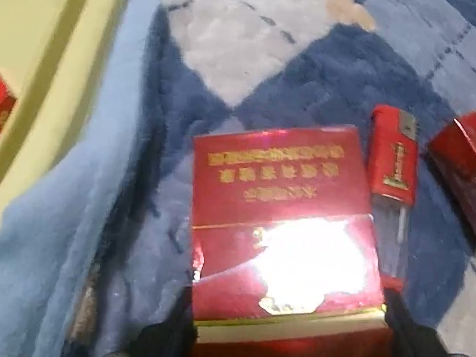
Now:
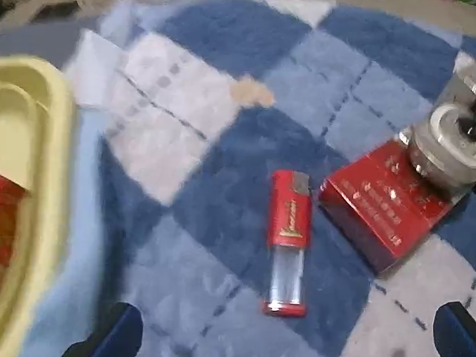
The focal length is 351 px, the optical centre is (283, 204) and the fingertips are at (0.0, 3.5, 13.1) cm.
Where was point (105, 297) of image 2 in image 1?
[122, 213]
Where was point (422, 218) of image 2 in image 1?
out of view
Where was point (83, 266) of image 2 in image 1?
[100, 160]
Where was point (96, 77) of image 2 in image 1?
out of view
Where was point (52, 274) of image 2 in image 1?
[50, 163]
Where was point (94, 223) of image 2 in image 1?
[130, 104]
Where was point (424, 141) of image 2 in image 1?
out of view
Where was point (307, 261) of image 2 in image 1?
[409, 222]
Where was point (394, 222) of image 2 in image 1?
out of view
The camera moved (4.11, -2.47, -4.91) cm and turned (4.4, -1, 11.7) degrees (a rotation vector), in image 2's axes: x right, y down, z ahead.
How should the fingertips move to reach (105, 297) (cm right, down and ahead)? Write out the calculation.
In image 1: (122, 213)
Lens distortion: too large to triangulate
Depth by eye ~ 15.5 cm
Right of the camera ~ -9.0 cm
Down from the camera ~ 4.6 cm
From the fingertips = (right, down, depth) - fingertips = (-9.0, 4.6, 15.5) - (0.0, 3.5, 13.1) = (-9.0, 1.1, 2.4) cm
Would the fingertips close on that exact spot? no
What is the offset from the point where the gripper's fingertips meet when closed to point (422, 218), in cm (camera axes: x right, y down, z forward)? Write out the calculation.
In image 1: out of view, so can't triangulate
Depth by eye ~ 17.4 cm
Right of the camera ~ 7.3 cm
Down from the camera ~ 0.7 cm
From the fingertips = (right, down, depth) - fingertips = (7.3, 0.7, 17.4) - (0.0, 3.5, 13.1) = (7.3, -2.8, 4.3) cm
Would the fingertips close on that exact spot? no
